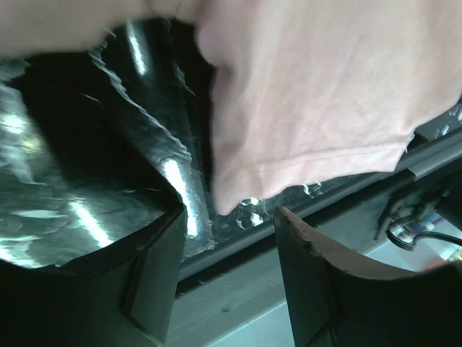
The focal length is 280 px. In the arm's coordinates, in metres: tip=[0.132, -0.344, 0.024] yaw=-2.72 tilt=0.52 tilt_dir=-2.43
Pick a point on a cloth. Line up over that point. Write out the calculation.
Cloth: at (326, 87)
Going straight down, the gripper lands at: (222, 203)
Gap right in the image ≈ 0.063 m
Gap up in the image ≈ 0.052 m
Image right, in the arm's axes = (cos(yaw), sin(yaw)) = (cos(-2.72), sin(-2.72)) = (-0.912, -0.409)
Image up, in the arm's axes = (-sin(yaw), cos(yaw)) = (0.409, -0.912)
Move = gap right × image right + gap up × image up = 0.063 × (-0.912, -0.409) + 0.052 × (0.409, -0.912) = (-0.036, -0.073) m
New position = tip + move = (0.132, -0.344) + (-0.036, -0.073) = (0.096, -0.417) m
Distance to move = √((-0.036)² + (-0.073)²) = 0.081 m
Lined up before the move (within 0.02 m)? 0.081 ≥ 0.02, so no
